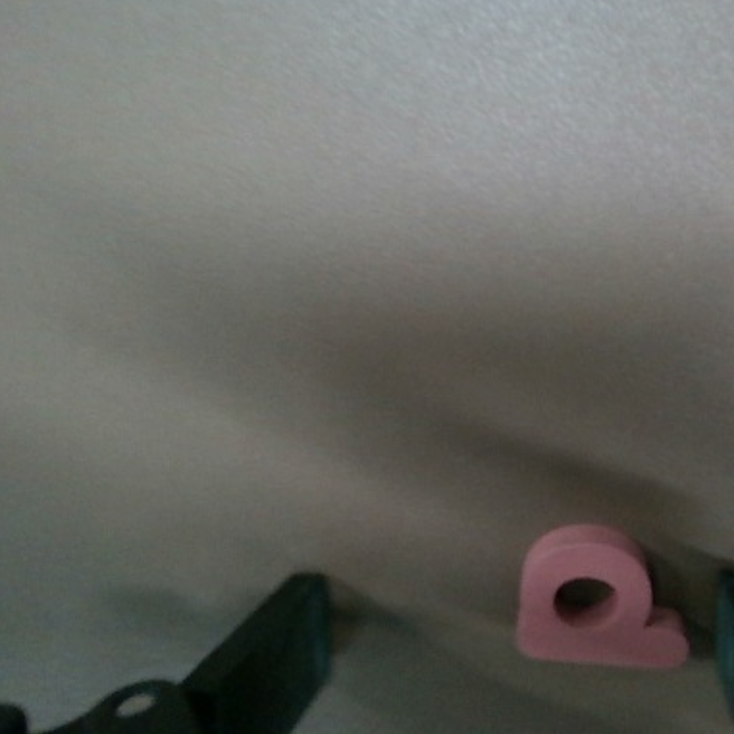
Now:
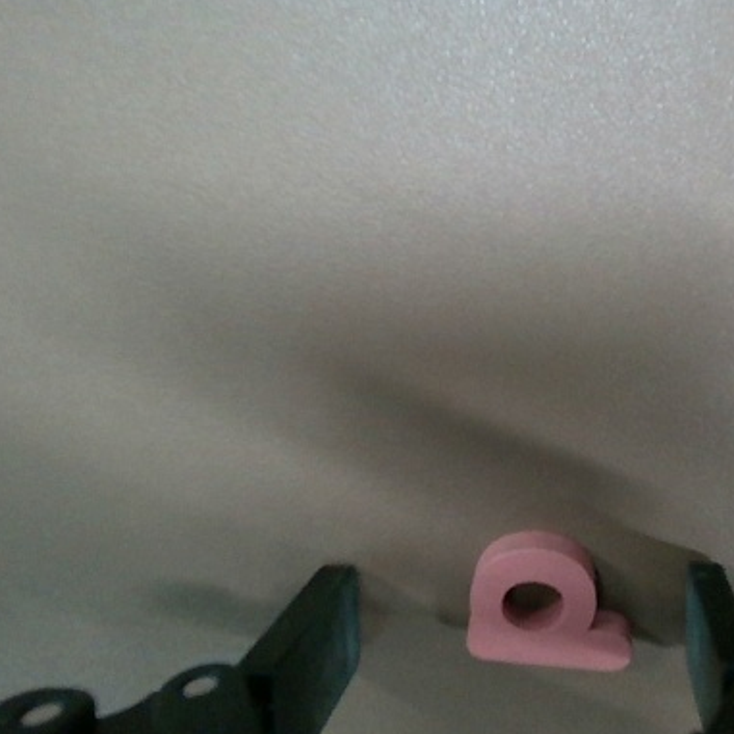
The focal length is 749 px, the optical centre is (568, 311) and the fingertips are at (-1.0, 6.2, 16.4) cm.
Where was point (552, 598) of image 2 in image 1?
[605, 595]
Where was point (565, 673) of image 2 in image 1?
[619, 672]
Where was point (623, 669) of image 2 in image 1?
[678, 668]
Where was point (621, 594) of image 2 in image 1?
[676, 590]
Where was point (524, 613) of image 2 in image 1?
[575, 610]
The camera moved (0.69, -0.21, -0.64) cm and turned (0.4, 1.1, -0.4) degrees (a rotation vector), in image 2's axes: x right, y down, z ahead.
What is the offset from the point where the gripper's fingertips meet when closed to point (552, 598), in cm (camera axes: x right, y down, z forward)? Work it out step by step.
In image 1: (605, 595)
Lens distortion: small
Corrected for the turn = (605, 595) rotated by (-0.4, -1.1, 0.4) degrees = (589, 601)
Shift in x = 589 - 552 = 37 px
Pixels from centre = 589 - 568 = 21 px
Depth = (focal length × move right - pixels from centre × move ahead) / shift = (749 × 0.69 - 21 × (-0.64)) / 37 = (516.81 - (-13.44)) / 37 = 530.25 / 37 = 14.3 cm
Right of the camera = (x - centre x) × depth / focal length = (552 - 568) × 14.3 / 749 = -0.3 cm
Down from the camera = (y - centre y) × depth / focal length = (598 - 311) × 14.3 / 749 = 5.5 cm
From the fingertips = (right, down, depth) - fingertips = (-0.3, 5.5, 14.3) - (-1.0, 6.2, 16.4) = (0.7, -0.7, -2.1) cm
Between the fingers? yes
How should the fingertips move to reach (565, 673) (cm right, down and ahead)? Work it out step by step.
In image 1: (619, 672)
Lens distortion: small
Corrected for the turn = (619, 672) rotated by (-0.4, -1.1, 0.4) degrees = (602, 678)
Shift in x = 602 - 565 = 37 px
Pixels from centre = 602 - 568 = 34 px
Depth = (focal length × move right - pixels from centre × move ahead) / shift = (749 × 0.69 - 34 × (-0.64)) / 37 = (516.81 - (-21.76)) / 37 = 538.57 / 37 = 14.6 cm
Right of the camera = (x - centre x) × depth / focal length = (565 - 568) × 14.6 / 749 = -0.1 cm
Down from the camera = (y - centre y) × depth / focal length = (673 - 311) × 14.6 / 749 = 7.1 cm
From the fingertips = (right, down, depth) - fingertips = (-0.1, 7.1, 14.6) - (-1.0, 6.2, 16.4) = (0.9, 0.9, -1.8) cm
Between the fingers? yes
